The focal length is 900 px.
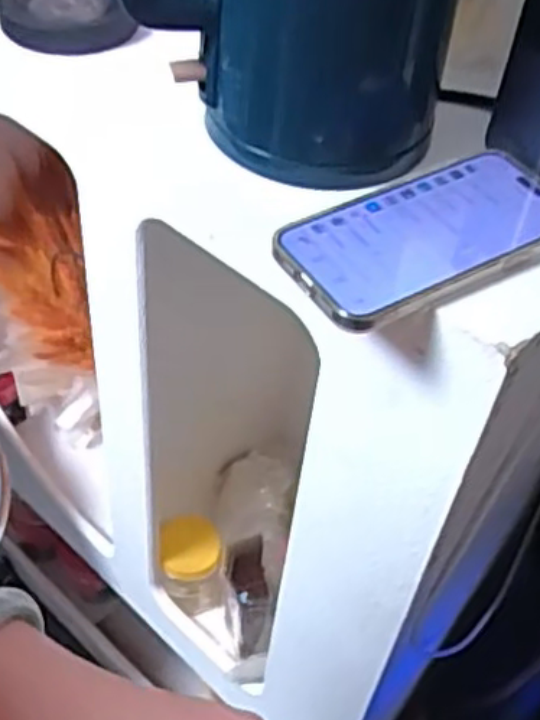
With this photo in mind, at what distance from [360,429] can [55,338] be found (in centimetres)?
55.2

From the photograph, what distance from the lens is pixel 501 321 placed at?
1.636 ft

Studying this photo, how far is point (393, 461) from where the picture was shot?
576mm

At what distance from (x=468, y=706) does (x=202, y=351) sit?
18.52 inches

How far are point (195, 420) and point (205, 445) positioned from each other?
1.34 inches

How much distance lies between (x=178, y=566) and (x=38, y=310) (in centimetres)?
34.4

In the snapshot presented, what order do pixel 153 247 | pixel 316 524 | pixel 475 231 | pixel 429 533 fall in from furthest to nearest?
pixel 153 247 → pixel 316 524 → pixel 429 533 → pixel 475 231

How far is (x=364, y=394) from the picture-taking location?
1.828ft

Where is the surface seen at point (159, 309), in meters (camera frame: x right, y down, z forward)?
(-0.126, -0.057, 1.019)

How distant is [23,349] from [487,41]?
2.075 ft

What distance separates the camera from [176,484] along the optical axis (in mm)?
1121

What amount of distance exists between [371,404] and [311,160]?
15.2cm

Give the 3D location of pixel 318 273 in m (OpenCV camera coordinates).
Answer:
(0.024, -0.044, 0.466)

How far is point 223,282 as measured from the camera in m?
0.955

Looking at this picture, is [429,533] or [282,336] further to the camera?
[282,336]

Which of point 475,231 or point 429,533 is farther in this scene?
point 429,533

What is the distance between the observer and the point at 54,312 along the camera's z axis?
1.049 metres

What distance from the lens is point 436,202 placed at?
0.508m

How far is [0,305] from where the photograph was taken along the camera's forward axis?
1087 mm

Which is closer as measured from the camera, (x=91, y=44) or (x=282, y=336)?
(x=91, y=44)

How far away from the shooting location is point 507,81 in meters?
0.549

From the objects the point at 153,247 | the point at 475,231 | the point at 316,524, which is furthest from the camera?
the point at 153,247

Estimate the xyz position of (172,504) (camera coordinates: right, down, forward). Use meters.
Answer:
(-0.122, 0.180, 1.112)
